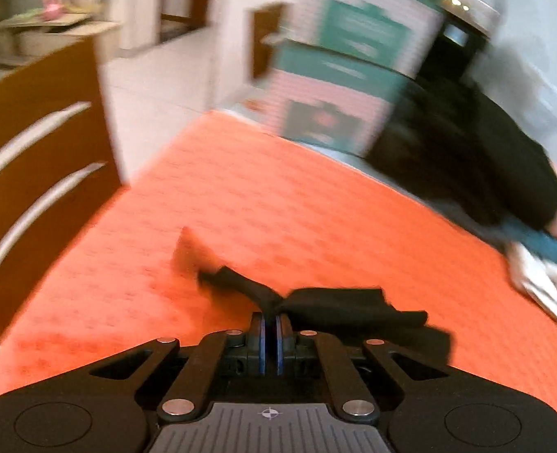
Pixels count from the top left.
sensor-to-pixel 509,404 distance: 4.8cm
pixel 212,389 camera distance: 6.5cm
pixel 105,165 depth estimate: 46.2cm
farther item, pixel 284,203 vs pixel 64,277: pixel 284,203
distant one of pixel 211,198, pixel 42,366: pixel 211,198
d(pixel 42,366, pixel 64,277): 8.2cm
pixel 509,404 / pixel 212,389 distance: 7.3cm
